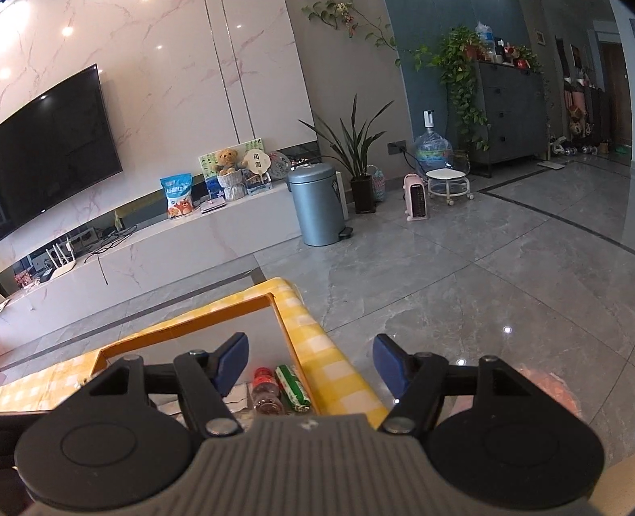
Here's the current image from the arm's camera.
### Estimate how far from the lens pixel (x=234, y=280) is. Answer in a sentence.
The depth of pixel (x=234, y=280) is 143 centimetres.

### depth from camera for the red bottle
Answer in a sentence.
The camera's distance to the red bottle comes out to 27 centimetres.

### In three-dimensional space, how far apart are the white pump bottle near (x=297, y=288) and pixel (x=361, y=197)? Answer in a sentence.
I can't answer that: there isn't a white pump bottle in the photo.

### More than 300 centimetres between the camera and pixel (x=385, y=227)?
No

